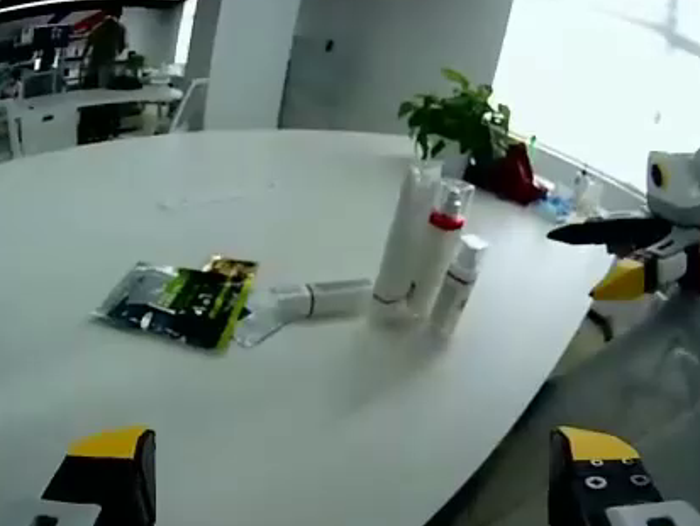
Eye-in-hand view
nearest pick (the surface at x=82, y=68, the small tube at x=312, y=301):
small tube at x=312, y=301
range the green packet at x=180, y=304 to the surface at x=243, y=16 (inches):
113.4
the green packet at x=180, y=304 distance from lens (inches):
14.2
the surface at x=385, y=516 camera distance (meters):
0.211
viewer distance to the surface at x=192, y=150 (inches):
35.2
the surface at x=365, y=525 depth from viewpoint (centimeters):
20.3
